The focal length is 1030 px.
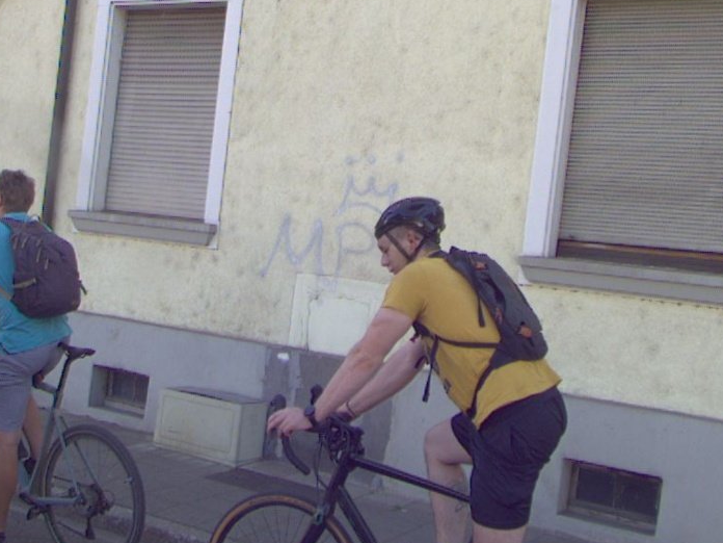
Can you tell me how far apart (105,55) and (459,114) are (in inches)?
132

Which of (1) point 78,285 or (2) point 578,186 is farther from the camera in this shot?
(2) point 578,186

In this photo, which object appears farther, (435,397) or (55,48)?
(55,48)

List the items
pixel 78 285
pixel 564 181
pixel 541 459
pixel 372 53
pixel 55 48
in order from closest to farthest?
pixel 541 459 < pixel 78 285 < pixel 564 181 < pixel 372 53 < pixel 55 48

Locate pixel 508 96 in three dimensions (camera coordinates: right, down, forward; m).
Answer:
(0.98, -1.14, 7.06)

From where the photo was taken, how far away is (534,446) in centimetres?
355

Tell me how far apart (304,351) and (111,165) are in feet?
8.40

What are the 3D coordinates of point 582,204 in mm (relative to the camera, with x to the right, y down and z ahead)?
(1461, -433, 6999)

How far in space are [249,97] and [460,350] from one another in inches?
188

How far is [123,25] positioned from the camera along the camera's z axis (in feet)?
28.8

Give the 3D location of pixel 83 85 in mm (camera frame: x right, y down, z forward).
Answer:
(-2439, -1565, 8806)

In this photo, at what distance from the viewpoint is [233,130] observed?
8069mm

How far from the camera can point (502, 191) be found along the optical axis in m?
7.08

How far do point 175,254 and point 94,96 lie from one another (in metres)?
1.63

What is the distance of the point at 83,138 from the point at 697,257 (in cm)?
510

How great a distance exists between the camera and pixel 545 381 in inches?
144

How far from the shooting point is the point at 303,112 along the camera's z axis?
7.78 m

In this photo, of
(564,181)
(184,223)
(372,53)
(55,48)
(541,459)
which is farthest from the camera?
(55,48)

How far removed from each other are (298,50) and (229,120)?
31.0 inches

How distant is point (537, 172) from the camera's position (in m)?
6.95

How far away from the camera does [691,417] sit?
6421mm

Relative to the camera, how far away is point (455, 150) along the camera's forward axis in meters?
7.22

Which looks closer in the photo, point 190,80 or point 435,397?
point 435,397
